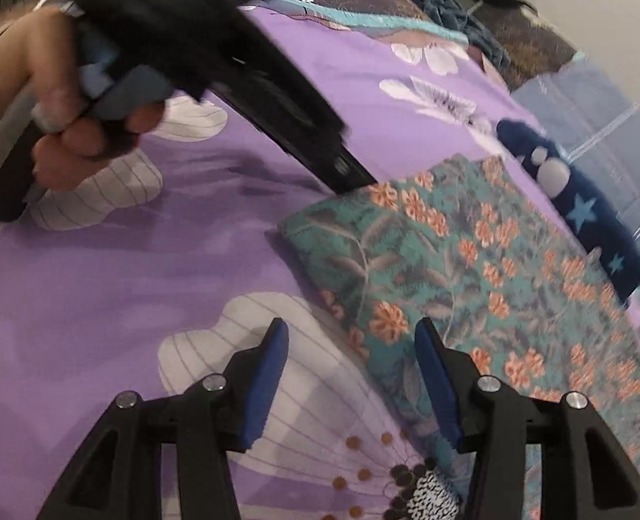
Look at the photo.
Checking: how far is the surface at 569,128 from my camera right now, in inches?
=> 25.1 inches
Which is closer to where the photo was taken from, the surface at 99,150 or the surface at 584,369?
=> The surface at 99,150
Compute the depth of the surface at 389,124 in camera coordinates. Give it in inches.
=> 10.9 inches
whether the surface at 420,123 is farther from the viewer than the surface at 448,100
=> No
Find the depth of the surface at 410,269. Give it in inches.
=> 6.0 inches
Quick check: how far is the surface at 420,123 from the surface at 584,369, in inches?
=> 11.8 inches
